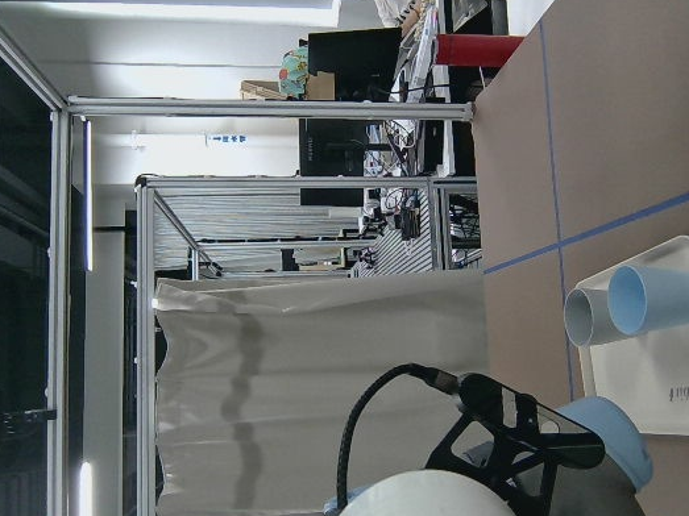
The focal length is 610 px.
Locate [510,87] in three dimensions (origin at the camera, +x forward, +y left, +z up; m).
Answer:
(1.207, -0.331, 0.340)

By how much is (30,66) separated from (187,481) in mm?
1213

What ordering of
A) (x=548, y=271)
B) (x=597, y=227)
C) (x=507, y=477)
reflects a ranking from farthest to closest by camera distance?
1. (x=548, y=271)
2. (x=597, y=227)
3. (x=507, y=477)

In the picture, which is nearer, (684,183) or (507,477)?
(507,477)

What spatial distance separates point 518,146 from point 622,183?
1.236ft

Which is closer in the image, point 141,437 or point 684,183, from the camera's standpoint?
point 684,183

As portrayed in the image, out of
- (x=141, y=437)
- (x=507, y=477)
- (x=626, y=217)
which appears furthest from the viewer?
(x=141, y=437)

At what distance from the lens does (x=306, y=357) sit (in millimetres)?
1869

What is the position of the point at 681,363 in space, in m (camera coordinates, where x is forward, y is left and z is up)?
(0.683, -0.390, -0.123)

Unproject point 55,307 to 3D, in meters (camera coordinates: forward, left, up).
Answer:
(1.268, 0.586, -0.101)

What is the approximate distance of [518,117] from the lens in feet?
3.818

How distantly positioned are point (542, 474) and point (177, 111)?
3.817ft

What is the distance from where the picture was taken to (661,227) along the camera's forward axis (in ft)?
2.365

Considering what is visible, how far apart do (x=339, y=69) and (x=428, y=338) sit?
1.026 meters

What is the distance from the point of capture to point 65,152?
4.346ft

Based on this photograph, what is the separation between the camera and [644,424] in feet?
2.490

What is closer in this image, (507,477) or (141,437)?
(507,477)

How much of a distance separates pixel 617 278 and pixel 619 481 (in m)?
0.284

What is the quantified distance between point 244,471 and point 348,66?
4.653 feet

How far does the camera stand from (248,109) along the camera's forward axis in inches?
54.51

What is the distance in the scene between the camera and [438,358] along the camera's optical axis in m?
1.884

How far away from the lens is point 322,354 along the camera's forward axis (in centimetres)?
187.1

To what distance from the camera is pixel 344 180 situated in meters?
2.031
